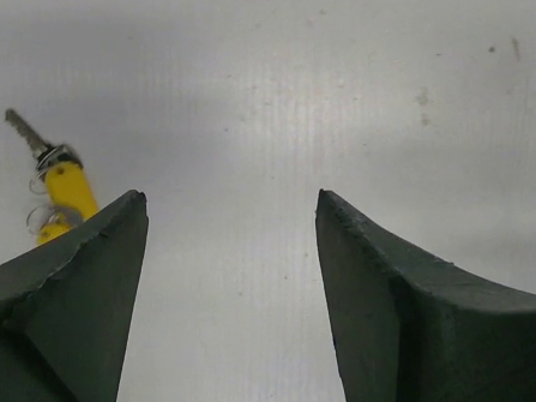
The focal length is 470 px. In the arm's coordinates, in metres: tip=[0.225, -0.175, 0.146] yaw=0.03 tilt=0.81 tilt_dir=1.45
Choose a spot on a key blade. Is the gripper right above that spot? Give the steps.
Key blade: at (38, 145)
Going straight down, the gripper lands at: (201, 154)
Gap right in the picture ≈ -0.093 m
Gap up in the picture ≈ 0.006 m
Picture right, in the arm's axes = (cos(yaw), sin(yaw)) = (cos(0.03), sin(0.03)) = (1.000, 0.030)
Picture up, in the arm's axes = (-sin(yaw), cos(yaw)) = (-0.030, 1.000)
Move = gap right × picture right + gap up × picture up = -0.093 × (1.000, 0.030) + 0.006 × (-0.030, 1.000) = (-0.093, 0.003) m
Goal = tip + move = (0.225, -0.175) + (-0.093, 0.003) = (0.132, -0.172) m
Length of the move = √((-0.093)² + 0.003²) = 0.093 m
Lined up (within 0.02 m)? 0.093 ≥ 0.02, so no
